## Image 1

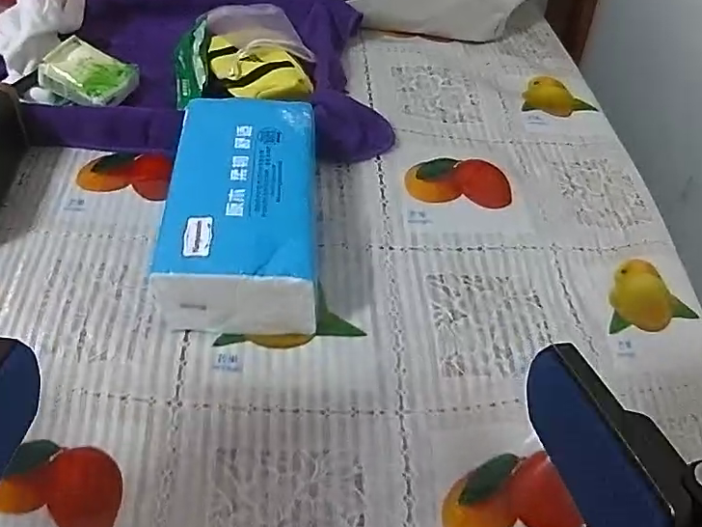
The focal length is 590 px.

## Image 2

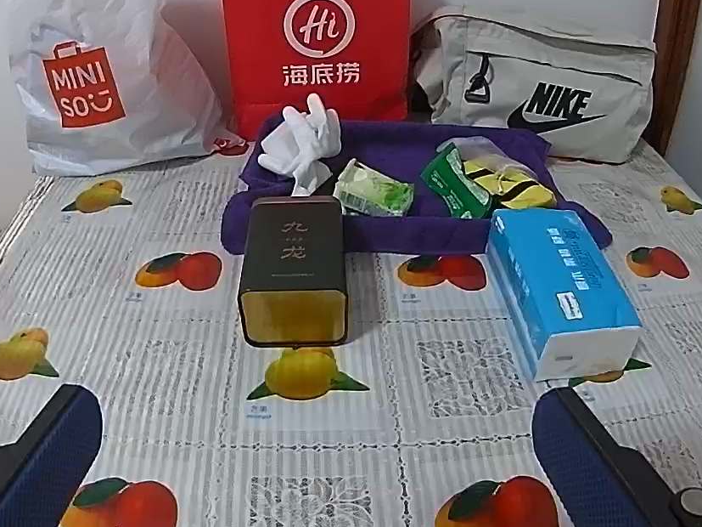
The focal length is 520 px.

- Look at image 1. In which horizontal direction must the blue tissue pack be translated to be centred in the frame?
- right
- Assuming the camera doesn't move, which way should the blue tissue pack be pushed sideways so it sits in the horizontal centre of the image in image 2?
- left
